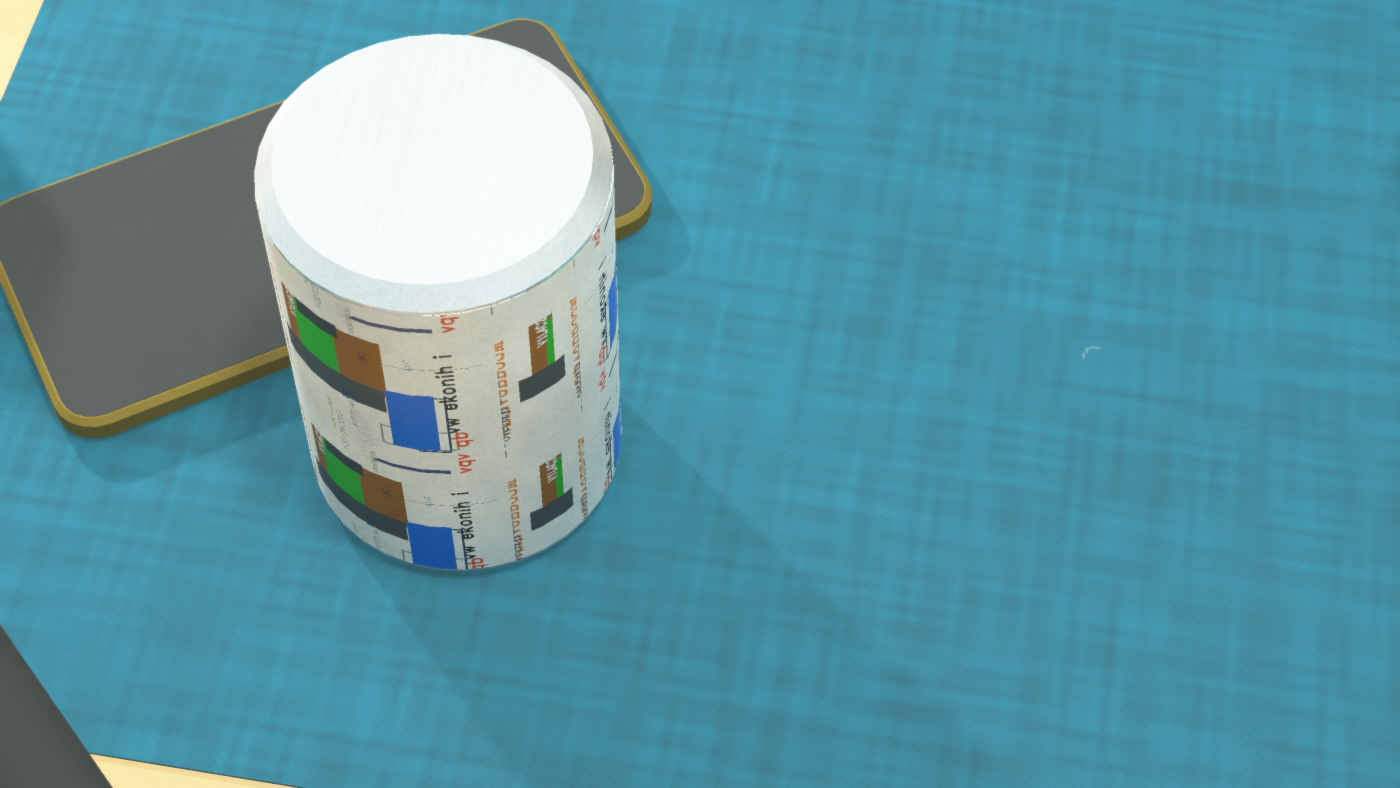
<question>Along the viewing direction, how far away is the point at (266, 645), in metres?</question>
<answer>0.581 m</answer>
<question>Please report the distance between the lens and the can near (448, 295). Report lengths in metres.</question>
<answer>0.503 m</answer>
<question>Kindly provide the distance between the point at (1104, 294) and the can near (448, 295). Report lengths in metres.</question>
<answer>0.204 m</answer>
